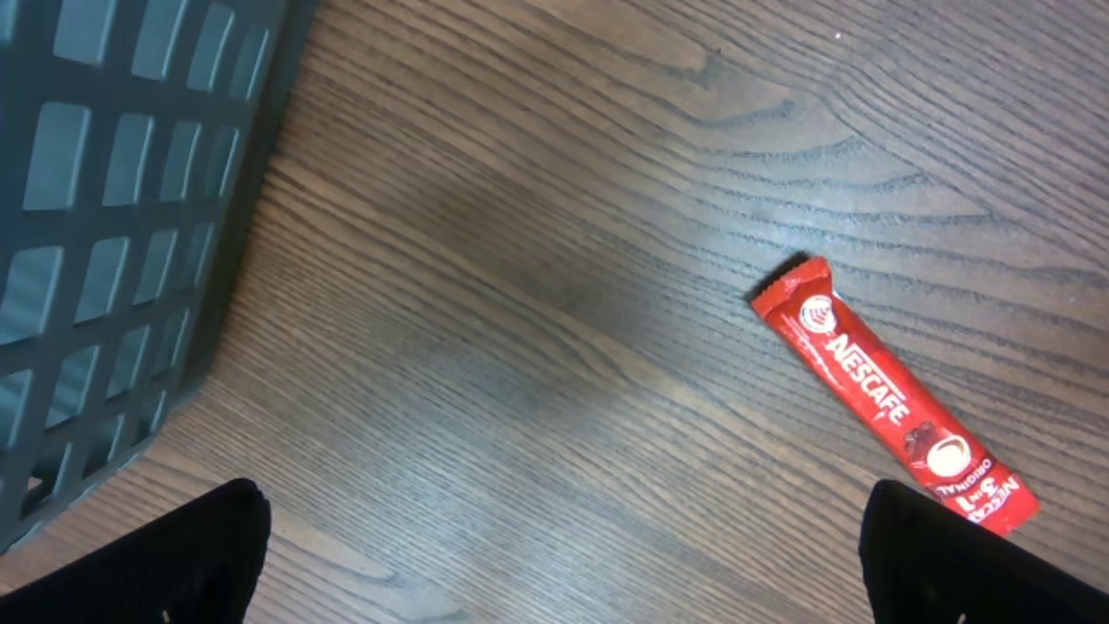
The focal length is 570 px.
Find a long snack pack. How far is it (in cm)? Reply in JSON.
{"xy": [967, 479], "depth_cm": 23.6}
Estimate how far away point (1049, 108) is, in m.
0.218
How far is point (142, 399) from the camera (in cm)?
21.5
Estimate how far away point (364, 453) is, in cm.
27.5
